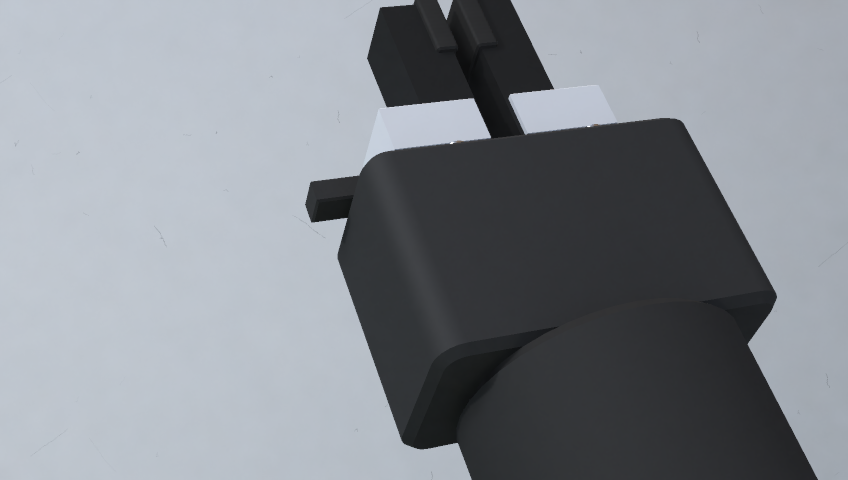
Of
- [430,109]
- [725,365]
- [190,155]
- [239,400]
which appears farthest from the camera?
[190,155]

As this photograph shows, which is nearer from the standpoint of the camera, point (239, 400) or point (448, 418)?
point (448, 418)

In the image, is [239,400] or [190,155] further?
[190,155]

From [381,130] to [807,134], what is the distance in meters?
1.208

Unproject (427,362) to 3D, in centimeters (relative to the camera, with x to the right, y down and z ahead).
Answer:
(0.1, 2.4, 28.0)

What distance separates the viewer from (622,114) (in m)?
1.465

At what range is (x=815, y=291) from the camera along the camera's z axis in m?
1.391

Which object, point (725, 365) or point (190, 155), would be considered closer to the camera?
point (725, 365)

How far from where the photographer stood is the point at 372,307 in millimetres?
308

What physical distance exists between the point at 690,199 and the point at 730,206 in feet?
3.749

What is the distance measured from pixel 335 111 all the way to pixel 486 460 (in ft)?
3.944

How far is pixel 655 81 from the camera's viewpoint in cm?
148.1

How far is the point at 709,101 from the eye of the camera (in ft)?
4.829

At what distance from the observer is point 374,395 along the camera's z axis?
134.8 cm

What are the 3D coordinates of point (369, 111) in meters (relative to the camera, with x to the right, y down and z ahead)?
(-0.056, -0.133, 1.465)

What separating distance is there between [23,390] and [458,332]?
45.15 inches

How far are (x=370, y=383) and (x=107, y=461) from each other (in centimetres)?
25.6

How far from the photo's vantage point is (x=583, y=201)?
0.304 metres

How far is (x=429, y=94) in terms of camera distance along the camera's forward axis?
1.083ft

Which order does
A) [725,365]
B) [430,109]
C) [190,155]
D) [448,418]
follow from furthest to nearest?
[190,155]
[430,109]
[448,418]
[725,365]

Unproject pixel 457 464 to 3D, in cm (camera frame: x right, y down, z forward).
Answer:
(3.1, 21.0, 132.3)

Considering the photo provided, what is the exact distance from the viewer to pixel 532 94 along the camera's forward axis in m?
0.335

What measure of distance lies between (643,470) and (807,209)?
48.03 inches
